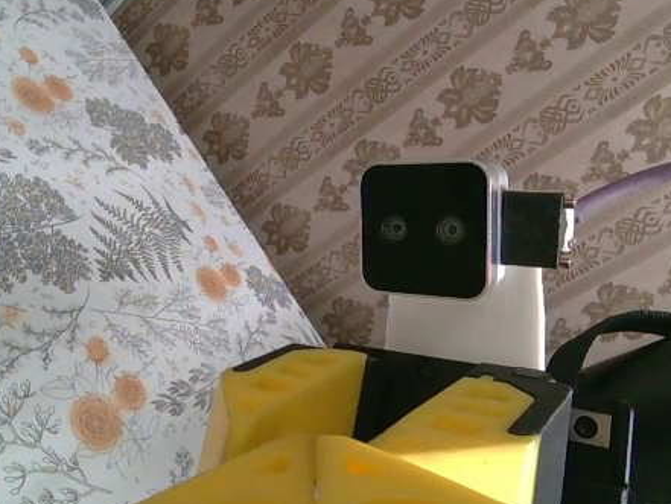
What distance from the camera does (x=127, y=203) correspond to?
0.55 metres

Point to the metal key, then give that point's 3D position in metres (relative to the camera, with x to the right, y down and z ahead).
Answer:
(314,491), at (-0.003, 0.029, 0.073)

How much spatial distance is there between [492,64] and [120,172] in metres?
0.41

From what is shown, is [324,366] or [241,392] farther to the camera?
[324,366]

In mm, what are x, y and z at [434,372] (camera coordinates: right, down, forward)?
(29, 35, 175)

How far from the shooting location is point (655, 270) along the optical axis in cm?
63.4

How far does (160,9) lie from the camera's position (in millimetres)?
753

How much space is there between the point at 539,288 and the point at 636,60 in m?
0.53

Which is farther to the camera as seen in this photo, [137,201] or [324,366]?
[137,201]

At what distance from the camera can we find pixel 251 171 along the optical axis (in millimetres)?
754

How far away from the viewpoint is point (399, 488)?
74 millimetres

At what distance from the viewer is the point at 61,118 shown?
0.53m

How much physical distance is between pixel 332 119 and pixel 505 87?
0.20m

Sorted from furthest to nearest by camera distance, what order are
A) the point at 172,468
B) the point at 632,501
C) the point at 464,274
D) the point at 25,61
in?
the point at 25,61, the point at 172,468, the point at 632,501, the point at 464,274

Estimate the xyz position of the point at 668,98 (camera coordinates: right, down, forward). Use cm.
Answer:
(32.9, -15.2, 59.9)

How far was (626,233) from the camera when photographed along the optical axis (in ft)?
2.08

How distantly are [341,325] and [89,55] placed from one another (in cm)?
43.0

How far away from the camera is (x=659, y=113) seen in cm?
60.4
